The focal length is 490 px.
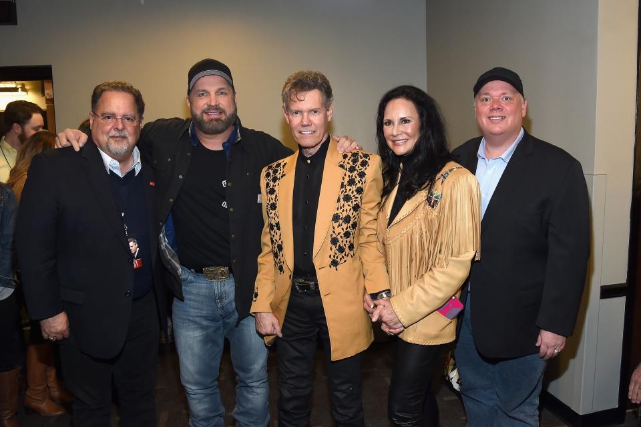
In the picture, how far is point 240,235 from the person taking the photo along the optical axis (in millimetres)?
2379

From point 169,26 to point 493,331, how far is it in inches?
153

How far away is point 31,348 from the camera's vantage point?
11.2 feet

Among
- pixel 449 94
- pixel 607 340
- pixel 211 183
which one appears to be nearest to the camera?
pixel 211 183

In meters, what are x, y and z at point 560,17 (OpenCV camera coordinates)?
(1.44, -1.18, 2.92)

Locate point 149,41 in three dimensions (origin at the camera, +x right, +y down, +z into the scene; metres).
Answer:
(-1.58, -1.59, 4.50)

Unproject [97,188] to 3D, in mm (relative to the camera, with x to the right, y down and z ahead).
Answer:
(-1017, -116, 2223)

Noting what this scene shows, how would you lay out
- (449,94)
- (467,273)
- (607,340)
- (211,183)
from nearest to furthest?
(467,273)
(211,183)
(607,340)
(449,94)

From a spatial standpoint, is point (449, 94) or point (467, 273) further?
point (449, 94)

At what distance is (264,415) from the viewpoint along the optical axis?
2.50 metres

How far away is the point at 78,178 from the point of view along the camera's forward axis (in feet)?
7.22

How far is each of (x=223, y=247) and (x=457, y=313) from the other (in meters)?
1.14

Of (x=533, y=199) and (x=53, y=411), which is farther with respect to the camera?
(x=53, y=411)

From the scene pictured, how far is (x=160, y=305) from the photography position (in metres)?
2.51

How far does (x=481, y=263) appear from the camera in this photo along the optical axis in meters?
2.20

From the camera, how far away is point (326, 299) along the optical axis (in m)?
2.12

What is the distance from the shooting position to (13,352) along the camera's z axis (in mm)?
2822

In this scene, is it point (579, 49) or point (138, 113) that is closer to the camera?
point (138, 113)

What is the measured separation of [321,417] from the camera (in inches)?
128

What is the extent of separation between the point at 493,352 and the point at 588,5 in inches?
78.3

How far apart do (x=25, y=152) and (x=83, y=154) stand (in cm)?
127

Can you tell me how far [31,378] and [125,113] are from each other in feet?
7.28

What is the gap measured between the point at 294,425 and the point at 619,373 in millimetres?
2119
